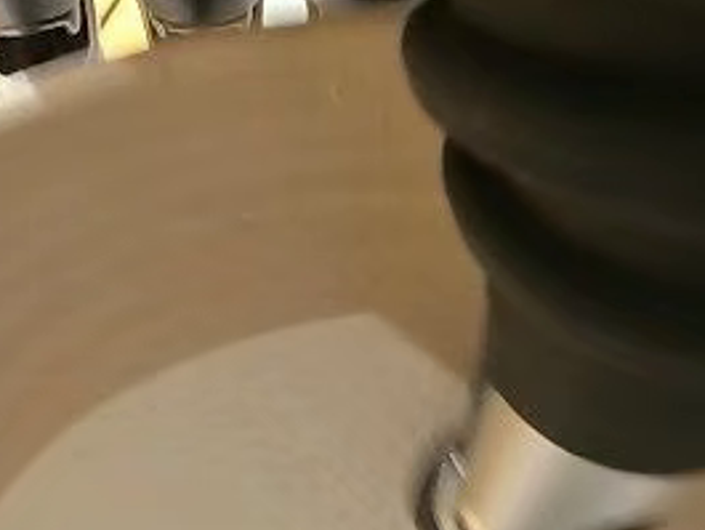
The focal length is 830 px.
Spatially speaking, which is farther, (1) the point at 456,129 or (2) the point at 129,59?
(2) the point at 129,59

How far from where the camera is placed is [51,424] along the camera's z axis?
0.141 m

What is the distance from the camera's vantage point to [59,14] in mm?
143

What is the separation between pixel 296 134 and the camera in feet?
0.445

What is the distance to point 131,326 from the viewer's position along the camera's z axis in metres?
0.144

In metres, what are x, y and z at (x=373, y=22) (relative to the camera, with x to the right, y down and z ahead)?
(0.002, -0.033, 0.125)

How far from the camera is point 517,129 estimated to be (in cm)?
6.9

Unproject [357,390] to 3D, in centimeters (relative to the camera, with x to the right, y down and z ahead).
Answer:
(0.1, 2.2, 14.2)

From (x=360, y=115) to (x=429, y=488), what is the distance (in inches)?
2.38

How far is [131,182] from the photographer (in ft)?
0.446

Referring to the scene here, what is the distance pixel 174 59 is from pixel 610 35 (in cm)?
7.8

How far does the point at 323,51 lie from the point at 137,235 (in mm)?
43

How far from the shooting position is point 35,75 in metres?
0.133

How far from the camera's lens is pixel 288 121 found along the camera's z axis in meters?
0.135

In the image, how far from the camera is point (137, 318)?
14.4 centimetres

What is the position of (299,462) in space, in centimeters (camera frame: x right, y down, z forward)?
(-0.9, 3.3, 13.8)

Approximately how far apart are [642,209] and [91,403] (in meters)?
0.107

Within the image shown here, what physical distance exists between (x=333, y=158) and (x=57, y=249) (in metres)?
0.048

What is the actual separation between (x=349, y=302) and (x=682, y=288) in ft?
0.249

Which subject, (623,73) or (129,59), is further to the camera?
(129,59)

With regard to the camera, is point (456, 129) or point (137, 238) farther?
point (137, 238)
